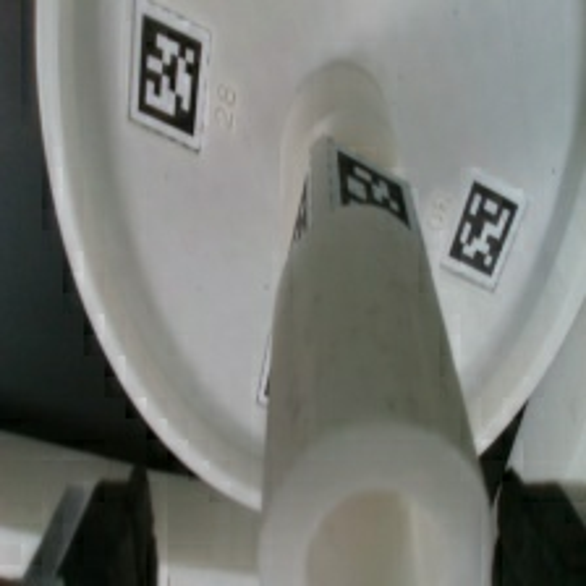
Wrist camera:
1. What's the camera's distance to the surface at column 79, row 320?
a. 370 mm
b. 182 mm
c. 90 mm
d. 44 mm
b.
2. The surface at column 194, row 459 to the surface at column 79, row 320, how far?
a. 61 mm
b. 30 mm
a.
3. What's the depth to the surface at column 328, row 40?
a. 207 mm
b. 147 mm
b.
4. Please give distance of the surface at column 438, row 71 from the surface at column 197, row 341.
a. 118 mm
b. 78 mm
a.
5. What is the distance between the camera and the surface at column 194, row 459?
a. 189 mm
b. 124 mm
a.
